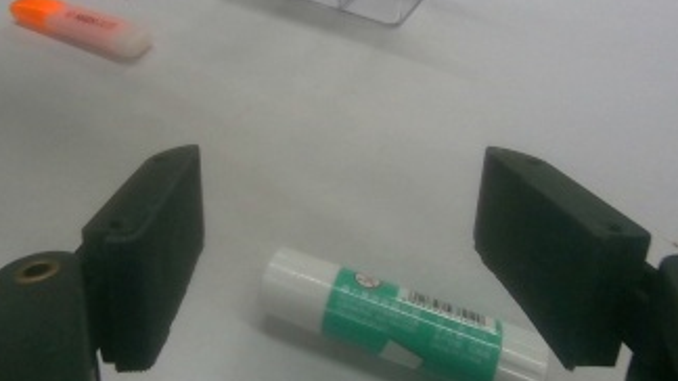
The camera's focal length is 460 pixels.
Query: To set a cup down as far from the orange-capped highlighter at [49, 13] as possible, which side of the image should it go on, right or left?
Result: right
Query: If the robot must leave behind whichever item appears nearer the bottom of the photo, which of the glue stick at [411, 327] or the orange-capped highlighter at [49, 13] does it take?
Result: the orange-capped highlighter
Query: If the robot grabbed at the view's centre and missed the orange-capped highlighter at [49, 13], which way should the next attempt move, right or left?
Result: left
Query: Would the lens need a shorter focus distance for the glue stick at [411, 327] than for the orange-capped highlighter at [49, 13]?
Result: yes
